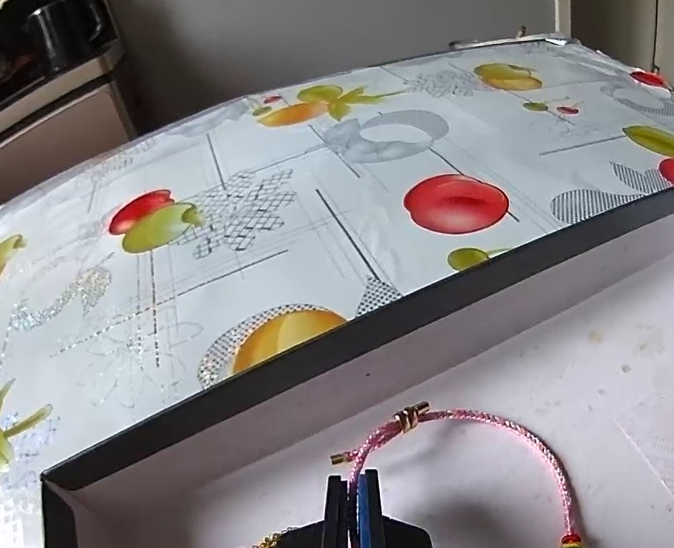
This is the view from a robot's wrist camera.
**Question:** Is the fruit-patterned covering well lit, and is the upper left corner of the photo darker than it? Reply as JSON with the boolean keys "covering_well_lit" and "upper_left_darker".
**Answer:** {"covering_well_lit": true, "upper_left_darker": true}

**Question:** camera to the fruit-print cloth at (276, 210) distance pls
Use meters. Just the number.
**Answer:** 0.277

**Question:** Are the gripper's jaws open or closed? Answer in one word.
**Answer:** Closed

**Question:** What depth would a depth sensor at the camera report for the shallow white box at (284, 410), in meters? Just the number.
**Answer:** 0.142

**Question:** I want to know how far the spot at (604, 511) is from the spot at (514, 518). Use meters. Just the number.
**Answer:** 0.029

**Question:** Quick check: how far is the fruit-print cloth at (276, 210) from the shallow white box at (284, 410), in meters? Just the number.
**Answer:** 0.158

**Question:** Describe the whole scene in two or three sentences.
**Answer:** A gripper at the bottom of the photo is at a pink braided cord with gold-coloured fittings, over a shallow box with a pale inside and dark edges. Behind the box is a surface with a shiny white covering printed with red, yellow and green fruit and grey patterns. A plain grey wall is in the background, with a dark object on a piece of furniture at the upper left.

